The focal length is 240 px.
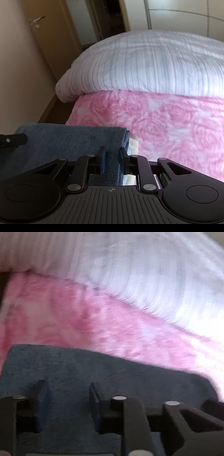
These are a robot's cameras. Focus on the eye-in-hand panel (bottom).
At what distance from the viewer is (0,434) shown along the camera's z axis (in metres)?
0.069

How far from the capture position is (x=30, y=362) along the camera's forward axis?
0.526ft

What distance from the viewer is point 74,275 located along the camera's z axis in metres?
0.450

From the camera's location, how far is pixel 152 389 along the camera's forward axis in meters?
0.202

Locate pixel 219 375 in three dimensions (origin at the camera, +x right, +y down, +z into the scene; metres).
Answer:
(0.278, 0.083, 0.581)

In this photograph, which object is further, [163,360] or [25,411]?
[163,360]

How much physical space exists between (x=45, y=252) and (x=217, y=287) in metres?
0.465

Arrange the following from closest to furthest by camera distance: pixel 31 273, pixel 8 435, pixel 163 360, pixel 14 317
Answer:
pixel 8 435 < pixel 14 317 < pixel 31 273 < pixel 163 360

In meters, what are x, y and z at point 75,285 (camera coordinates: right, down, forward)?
(-0.074, -0.122, 0.488)

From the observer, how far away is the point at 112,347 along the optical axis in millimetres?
455

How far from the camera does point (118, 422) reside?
0.335ft

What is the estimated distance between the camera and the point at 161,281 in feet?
1.695

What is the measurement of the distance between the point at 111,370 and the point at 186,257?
19.99 inches

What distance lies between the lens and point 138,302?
1.733 ft

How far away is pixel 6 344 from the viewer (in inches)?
13.48

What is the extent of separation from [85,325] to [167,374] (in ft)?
0.813

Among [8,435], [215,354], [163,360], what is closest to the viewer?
[8,435]

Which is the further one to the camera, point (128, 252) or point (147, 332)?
point (147, 332)

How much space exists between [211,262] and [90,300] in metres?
0.474

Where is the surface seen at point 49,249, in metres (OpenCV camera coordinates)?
(-0.110, -0.172, 0.410)

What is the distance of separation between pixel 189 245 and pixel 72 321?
458mm

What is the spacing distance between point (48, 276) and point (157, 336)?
0.904 ft
